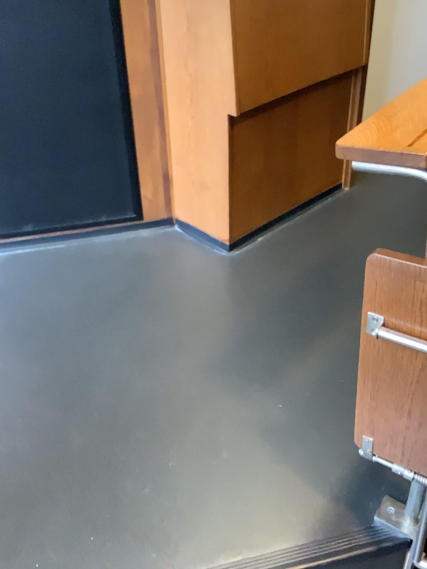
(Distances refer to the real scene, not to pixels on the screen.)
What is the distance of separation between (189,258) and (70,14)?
814mm

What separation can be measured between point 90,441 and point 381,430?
67 cm

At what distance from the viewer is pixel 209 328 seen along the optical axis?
174 cm

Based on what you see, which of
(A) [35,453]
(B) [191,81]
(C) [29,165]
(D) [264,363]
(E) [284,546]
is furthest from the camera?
(C) [29,165]

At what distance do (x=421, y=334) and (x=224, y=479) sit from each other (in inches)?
23.5

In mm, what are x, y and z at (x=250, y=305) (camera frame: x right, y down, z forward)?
(108, 60, 1824)

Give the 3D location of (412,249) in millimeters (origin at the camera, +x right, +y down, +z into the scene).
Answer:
(655, -114, 2024)

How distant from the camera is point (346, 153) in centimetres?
90

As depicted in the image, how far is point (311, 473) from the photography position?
4.38 ft

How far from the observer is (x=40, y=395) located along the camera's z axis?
1.55m

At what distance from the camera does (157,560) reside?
119cm

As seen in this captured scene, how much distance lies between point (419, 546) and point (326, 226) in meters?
1.12

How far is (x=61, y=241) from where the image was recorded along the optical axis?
2115 mm

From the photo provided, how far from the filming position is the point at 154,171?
2085mm

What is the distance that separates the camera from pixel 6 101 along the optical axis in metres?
1.82

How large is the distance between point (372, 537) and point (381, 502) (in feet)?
0.23

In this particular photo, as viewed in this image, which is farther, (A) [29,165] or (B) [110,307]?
(A) [29,165]

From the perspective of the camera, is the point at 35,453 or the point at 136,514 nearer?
the point at 136,514

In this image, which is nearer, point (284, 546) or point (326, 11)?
point (284, 546)

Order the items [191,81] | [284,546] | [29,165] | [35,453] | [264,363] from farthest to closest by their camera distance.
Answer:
1. [29,165]
2. [191,81]
3. [264,363]
4. [35,453]
5. [284,546]

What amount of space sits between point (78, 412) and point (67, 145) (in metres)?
0.88

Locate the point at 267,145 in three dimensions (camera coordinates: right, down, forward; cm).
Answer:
(18, -45, 199)

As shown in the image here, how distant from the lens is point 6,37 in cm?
172
